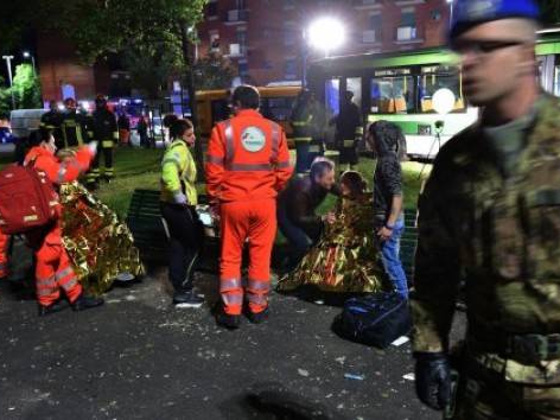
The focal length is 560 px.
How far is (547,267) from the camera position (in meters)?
1.68

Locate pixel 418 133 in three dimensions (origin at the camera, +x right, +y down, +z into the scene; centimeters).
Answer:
(397, -220, 1591)

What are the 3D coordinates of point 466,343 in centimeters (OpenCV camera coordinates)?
(68, 48, 200)

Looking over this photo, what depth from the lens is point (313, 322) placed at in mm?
5207

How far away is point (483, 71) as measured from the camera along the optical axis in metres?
1.73

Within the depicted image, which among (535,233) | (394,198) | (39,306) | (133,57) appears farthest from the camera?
(133,57)

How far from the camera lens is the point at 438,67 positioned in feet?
50.0

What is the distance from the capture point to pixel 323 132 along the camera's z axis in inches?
652

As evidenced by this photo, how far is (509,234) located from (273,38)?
173 feet

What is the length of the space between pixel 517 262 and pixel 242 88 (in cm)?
370

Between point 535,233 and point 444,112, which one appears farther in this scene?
point 444,112

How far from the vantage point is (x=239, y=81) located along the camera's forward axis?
149 ft

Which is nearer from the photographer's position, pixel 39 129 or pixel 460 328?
pixel 460 328

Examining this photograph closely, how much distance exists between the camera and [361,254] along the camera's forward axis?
5.50 meters

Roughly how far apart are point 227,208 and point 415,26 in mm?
41688

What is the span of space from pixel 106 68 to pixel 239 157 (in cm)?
5748

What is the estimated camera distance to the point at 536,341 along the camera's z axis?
5.59ft

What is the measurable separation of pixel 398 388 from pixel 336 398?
1.50 feet

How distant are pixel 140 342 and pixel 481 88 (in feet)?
13.1

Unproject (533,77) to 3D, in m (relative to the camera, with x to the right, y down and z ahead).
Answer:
(0.81, -0.42, 1.75)

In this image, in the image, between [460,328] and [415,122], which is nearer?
[460,328]

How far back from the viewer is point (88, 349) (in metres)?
4.83

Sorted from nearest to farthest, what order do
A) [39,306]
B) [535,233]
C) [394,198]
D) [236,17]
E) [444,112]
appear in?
[535,233]
[394,198]
[39,306]
[444,112]
[236,17]
